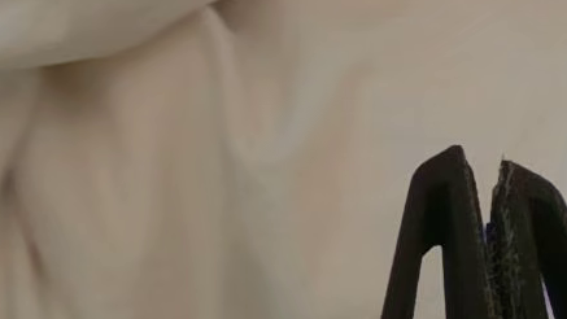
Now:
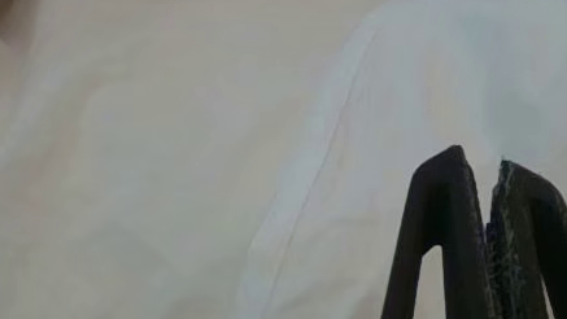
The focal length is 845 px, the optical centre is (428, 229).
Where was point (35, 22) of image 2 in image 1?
[281, 18]
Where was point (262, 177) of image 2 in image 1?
[543, 162]
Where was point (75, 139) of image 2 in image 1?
[353, 126]
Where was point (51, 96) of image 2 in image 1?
[321, 85]
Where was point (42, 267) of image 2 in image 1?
[334, 249]
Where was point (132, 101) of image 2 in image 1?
[401, 91]
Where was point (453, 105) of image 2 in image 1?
out of view
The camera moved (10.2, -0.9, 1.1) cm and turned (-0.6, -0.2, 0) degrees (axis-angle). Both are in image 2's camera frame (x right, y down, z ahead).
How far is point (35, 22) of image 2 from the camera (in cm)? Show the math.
Same point in image 1: (281, 18)
Lens distortion: small
Corrected for the turn = (281, 18) rotated by (0.6, 0.2, 0) degrees = (284, 9)
Shift in x = 284 - 35 = 249 px
Pixels from centre = 284 - 428 = -144 px
Depth = (focal length × move right - pixels from centre × move ahead) / shift = (845 × 10.2 - (-144) × 1.1) / 249 = (8619 - (-158.4)) / 249 = 8777.4 / 249 = 35.3 cm
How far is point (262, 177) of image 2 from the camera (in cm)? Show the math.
Same point in image 1: (543, 162)
Lens distortion: small
Corrected for the turn = (543, 162) rotated by (0.6, 0.2, 0) degrees = (546, 153)
Shift in x = 546 - 262 = 284 px
Pixels from centre = 546 - 428 = 118 px
Depth = (focal length × move right - pixels from centre × move ahead) / shift = (845 × 10.2 - 118 × 1.1) / 284 = (8619 - 129.8) / 284 = 8489.2 / 284 = 29.9 cm
